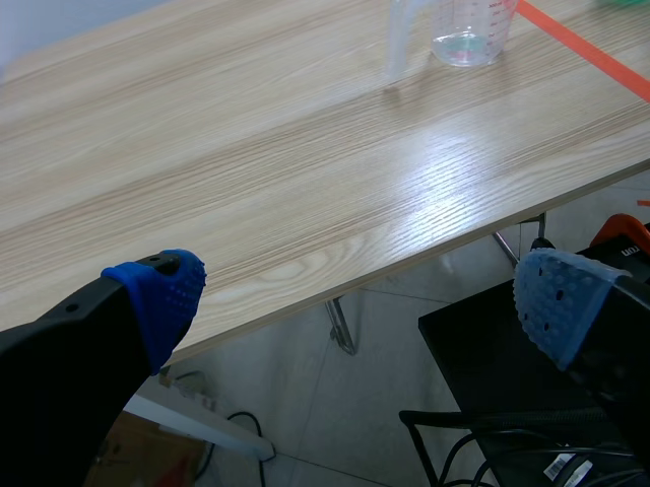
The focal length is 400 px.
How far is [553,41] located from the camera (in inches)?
16.06

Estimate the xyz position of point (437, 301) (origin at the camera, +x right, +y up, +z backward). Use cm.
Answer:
(28.8, -13.3, -104.8)

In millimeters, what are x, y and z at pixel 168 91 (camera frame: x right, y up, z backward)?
(-197, 198, -489)

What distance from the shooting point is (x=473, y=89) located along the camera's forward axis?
39.2 cm

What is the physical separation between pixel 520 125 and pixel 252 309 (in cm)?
28.5

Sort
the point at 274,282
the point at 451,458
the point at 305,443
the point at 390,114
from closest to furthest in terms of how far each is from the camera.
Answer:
the point at 274,282 → the point at 390,114 → the point at 451,458 → the point at 305,443

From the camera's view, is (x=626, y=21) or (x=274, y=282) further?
(x=626, y=21)

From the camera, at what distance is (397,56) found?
0.389 meters

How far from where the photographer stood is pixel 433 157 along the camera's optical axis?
35.5cm

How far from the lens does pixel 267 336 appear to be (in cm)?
108.7

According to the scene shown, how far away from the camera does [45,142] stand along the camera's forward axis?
47.7 cm

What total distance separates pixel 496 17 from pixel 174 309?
15.87 inches

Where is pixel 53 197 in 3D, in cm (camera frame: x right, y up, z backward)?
(-29.1, 5.8, -41.9)

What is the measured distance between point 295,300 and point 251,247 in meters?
0.067

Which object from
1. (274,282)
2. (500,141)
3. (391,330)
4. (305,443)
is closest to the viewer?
(274,282)

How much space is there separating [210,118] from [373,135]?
189 mm

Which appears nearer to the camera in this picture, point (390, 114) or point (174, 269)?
point (174, 269)

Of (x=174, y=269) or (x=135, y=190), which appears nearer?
(x=174, y=269)

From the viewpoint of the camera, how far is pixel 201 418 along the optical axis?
58.6 cm

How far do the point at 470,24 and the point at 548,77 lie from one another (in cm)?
9.2

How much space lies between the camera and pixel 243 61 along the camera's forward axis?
1.624ft

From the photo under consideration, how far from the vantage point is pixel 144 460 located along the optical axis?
2.399 feet

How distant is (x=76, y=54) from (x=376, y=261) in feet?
1.902
